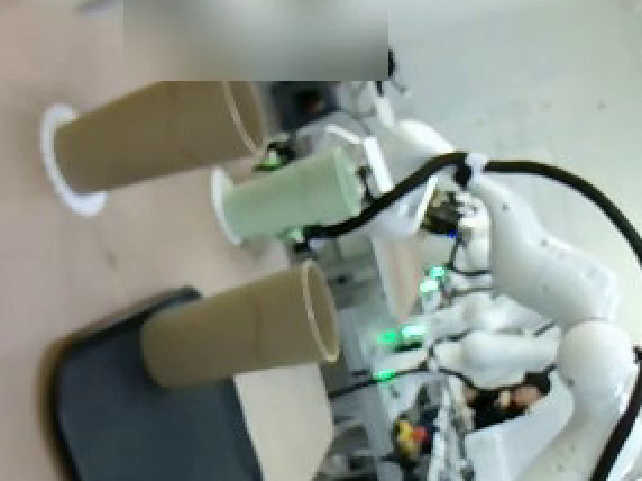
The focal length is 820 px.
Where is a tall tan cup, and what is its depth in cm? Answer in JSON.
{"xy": [270, 322], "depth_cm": 66.3}
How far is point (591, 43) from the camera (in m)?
4.912
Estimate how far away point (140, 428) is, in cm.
66.7
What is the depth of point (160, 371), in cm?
70.9
